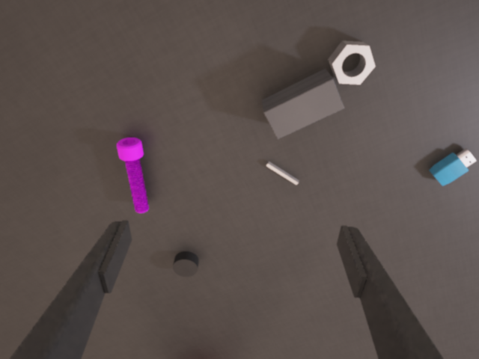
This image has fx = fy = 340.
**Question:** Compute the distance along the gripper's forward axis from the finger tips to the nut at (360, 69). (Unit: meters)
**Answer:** Around 0.165 meters forward.

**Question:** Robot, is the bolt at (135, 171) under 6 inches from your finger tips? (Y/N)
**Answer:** N

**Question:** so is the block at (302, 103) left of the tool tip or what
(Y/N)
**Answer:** N

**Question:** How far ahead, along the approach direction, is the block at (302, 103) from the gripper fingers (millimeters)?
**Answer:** 147 millimeters in the pointing direction.

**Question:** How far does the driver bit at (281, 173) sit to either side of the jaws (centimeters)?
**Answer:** 3.5 centimeters to the right, roughly.

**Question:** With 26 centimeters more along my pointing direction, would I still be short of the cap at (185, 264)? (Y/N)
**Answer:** N

